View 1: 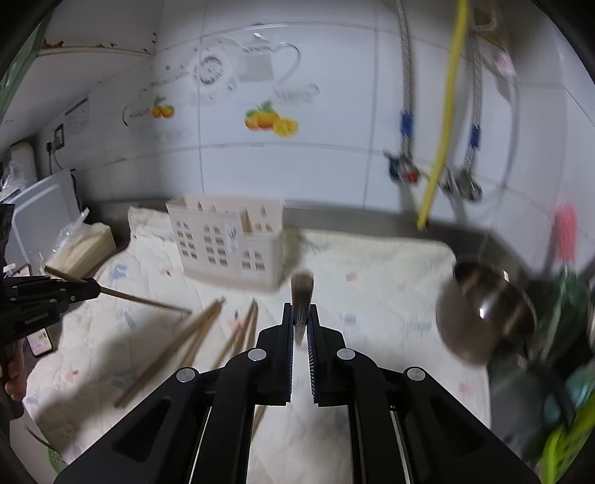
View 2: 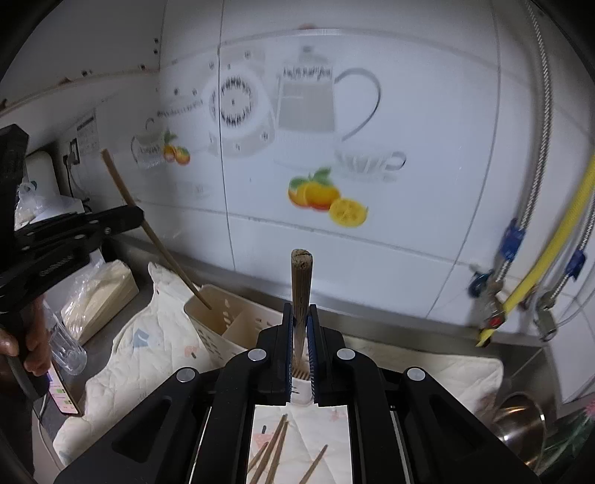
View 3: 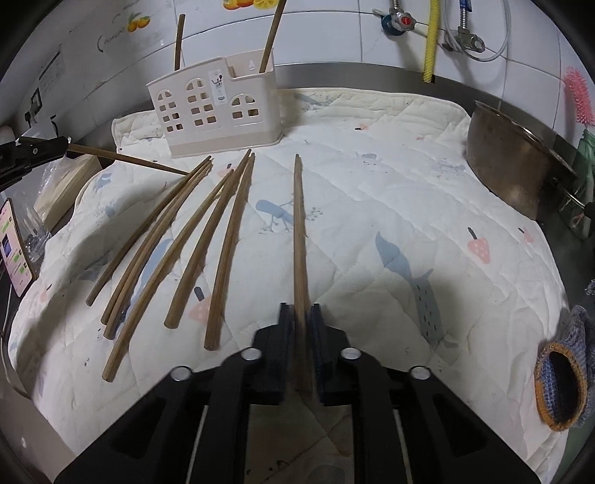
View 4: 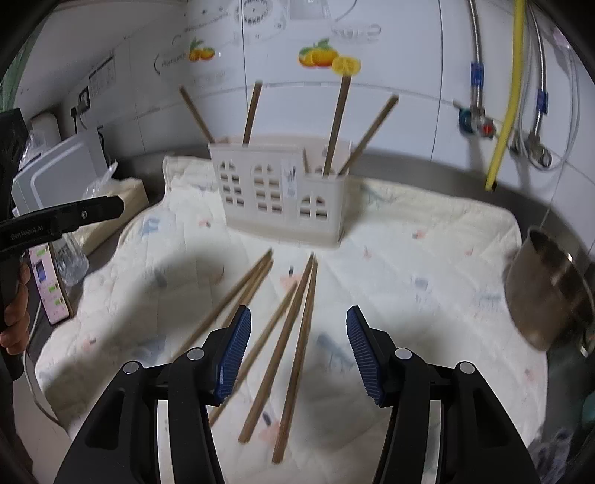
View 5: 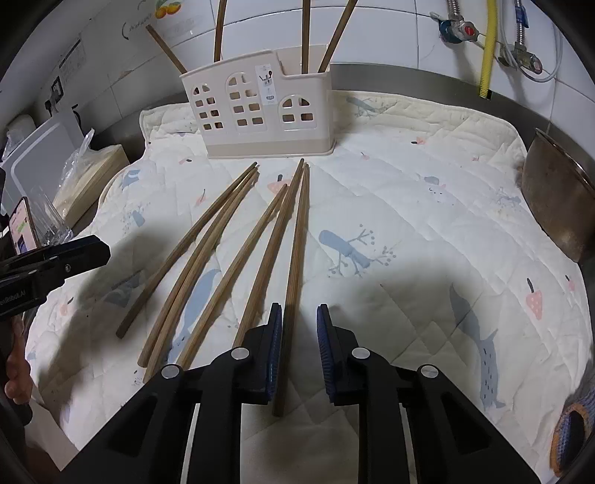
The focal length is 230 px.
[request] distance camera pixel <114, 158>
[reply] It's 37 cm away.
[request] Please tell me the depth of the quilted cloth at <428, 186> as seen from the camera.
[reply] The depth is 21 cm.
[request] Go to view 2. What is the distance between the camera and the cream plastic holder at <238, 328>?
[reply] The cream plastic holder at <238, 328> sits about 31 cm away.
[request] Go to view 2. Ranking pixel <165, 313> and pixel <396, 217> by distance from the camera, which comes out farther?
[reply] Pixel <165, 313> is deeper.
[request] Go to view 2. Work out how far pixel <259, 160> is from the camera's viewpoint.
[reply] Close to 27 cm.
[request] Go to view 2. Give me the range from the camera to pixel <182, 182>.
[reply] It's 33 cm away.
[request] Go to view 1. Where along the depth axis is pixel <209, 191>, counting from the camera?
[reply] It's 45 cm away.
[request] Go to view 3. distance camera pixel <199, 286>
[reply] Depth: 15 cm.
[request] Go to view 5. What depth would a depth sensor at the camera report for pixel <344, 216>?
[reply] Looks like 19 cm.
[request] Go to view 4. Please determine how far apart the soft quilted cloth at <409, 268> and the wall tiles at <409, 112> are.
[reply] It comes to 25 cm.
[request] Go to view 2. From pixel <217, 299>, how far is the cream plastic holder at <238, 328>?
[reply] Best guess: 5 cm.
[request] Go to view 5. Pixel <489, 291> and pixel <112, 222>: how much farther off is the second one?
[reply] by 13 cm
